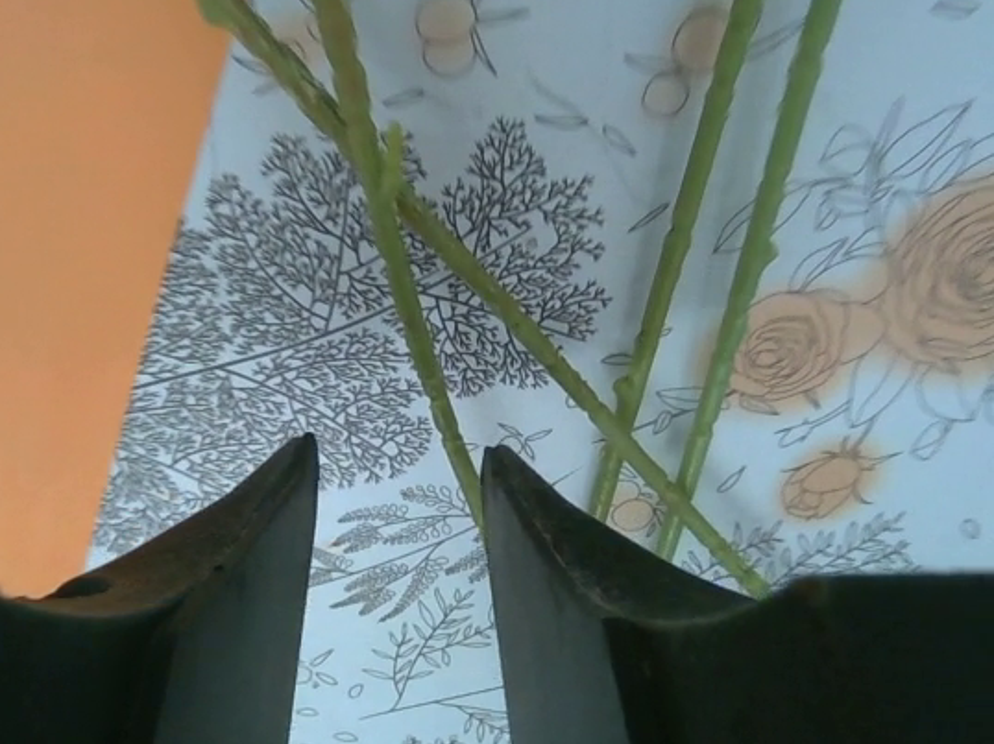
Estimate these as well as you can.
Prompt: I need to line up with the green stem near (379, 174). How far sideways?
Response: About 0.4 cm left, I think.

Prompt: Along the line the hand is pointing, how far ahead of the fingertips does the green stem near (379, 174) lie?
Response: Looks like 4.0 cm.

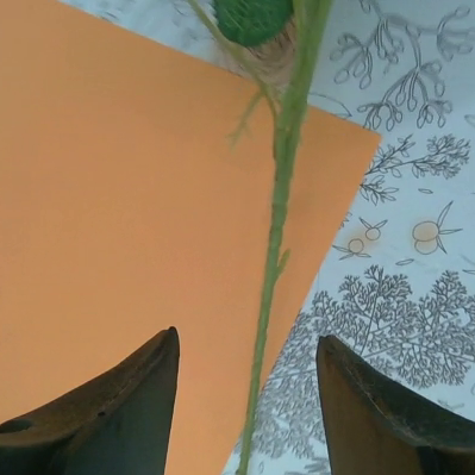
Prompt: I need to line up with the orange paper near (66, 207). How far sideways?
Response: About 8.8 cm left, I think.

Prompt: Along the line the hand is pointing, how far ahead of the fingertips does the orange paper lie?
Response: Looks like 9.0 cm.

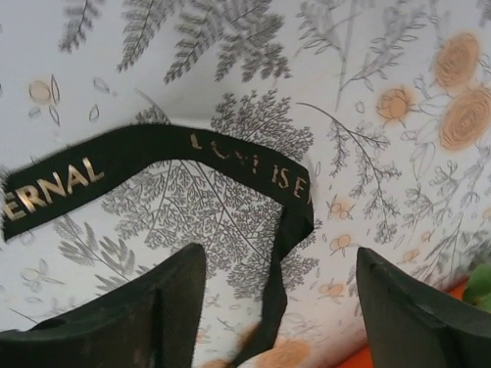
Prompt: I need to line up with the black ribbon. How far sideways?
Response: About 9.0 cm left, I think.

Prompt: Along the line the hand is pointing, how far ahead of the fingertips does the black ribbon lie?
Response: Looks like 3.0 cm.

